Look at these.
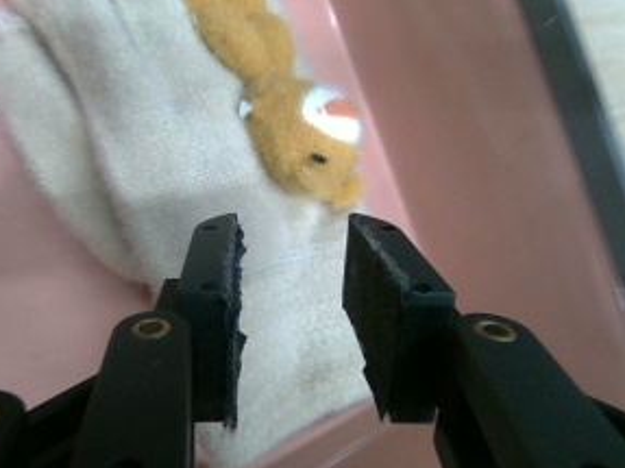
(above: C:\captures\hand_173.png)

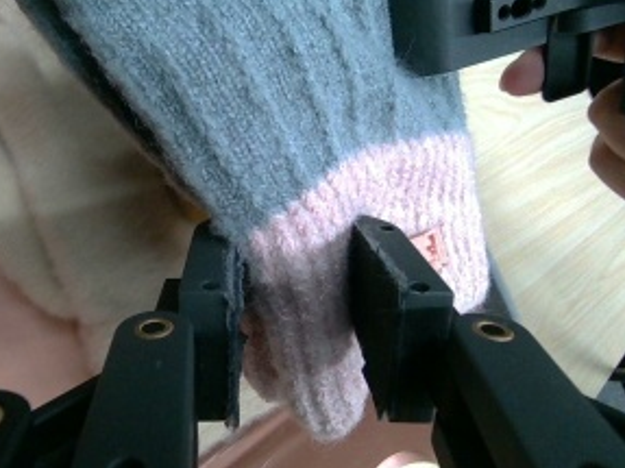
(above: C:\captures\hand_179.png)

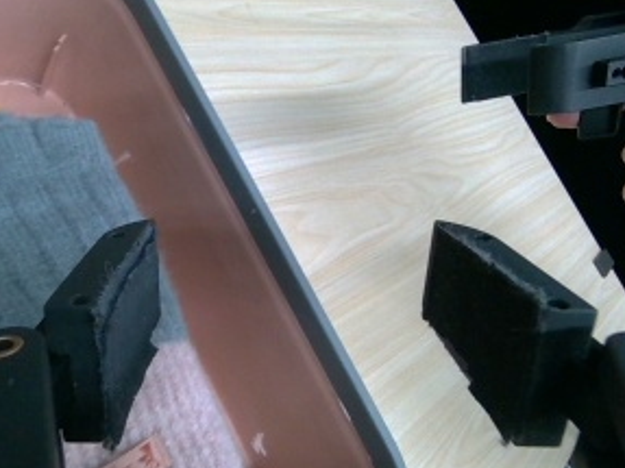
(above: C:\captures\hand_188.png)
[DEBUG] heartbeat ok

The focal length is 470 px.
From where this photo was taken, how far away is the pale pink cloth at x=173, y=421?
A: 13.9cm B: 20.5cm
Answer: A
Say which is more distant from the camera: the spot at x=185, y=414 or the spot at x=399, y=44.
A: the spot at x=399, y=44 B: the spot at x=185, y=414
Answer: A
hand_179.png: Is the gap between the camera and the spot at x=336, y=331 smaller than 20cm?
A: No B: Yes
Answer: B
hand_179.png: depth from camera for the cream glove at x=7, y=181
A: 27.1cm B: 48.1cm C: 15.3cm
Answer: C
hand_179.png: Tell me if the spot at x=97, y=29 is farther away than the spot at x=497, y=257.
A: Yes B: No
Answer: B
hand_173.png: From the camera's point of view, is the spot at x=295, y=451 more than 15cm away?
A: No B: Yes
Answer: B
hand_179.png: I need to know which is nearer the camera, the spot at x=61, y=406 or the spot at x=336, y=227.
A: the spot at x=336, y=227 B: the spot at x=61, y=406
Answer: B
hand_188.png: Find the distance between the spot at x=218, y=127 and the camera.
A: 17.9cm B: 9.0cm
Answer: A
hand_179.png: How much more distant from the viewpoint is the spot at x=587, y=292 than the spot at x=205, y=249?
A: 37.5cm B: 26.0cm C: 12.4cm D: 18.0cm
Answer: A
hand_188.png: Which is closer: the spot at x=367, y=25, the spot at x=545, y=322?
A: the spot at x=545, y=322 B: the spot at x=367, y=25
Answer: A
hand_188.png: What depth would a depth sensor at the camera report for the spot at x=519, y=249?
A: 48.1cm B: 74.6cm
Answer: A
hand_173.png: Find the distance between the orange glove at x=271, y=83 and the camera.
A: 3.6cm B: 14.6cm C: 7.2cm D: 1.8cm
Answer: B
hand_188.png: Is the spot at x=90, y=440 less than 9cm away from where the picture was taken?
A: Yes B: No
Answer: A
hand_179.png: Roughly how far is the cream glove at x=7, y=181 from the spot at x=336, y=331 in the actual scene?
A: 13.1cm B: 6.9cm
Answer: A
